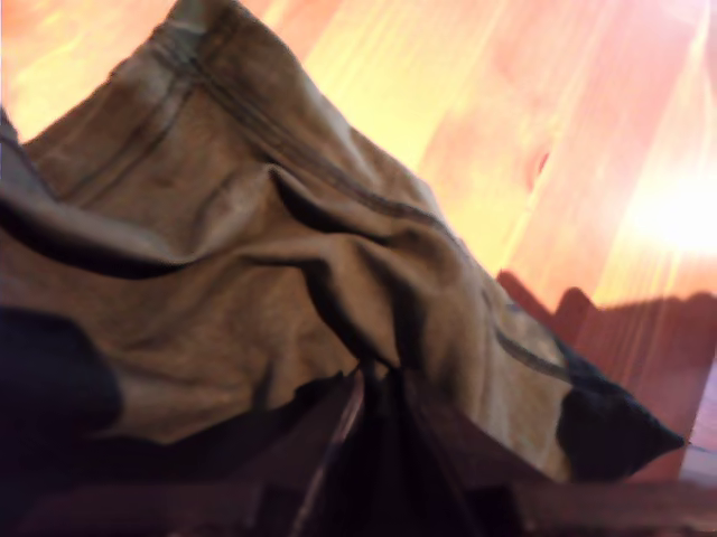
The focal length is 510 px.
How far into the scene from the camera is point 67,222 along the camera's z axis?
108mm

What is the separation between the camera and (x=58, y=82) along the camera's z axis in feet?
0.393

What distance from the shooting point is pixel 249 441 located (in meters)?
0.123

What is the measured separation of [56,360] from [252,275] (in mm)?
45

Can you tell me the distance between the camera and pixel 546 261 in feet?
0.625

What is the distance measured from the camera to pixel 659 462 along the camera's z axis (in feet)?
0.704

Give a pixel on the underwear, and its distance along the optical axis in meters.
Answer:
[224, 245], 0.122 meters

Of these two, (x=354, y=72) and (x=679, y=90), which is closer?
(x=354, y=72)

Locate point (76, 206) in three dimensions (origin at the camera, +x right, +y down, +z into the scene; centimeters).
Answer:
(-6.4, -1.6, 11.1)

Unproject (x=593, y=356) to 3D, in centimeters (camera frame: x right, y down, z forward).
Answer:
(8.7, 3.1, 20.0)

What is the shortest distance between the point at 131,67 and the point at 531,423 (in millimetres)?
145

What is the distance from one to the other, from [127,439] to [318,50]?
0.381 ft

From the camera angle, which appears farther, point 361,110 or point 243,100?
point 361,110

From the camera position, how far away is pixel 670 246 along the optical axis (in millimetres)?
225

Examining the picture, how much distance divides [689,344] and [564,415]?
10.7 centimetres

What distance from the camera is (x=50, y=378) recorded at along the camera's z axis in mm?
108

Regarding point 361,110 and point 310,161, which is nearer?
point 310,161

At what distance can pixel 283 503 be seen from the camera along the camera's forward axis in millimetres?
66
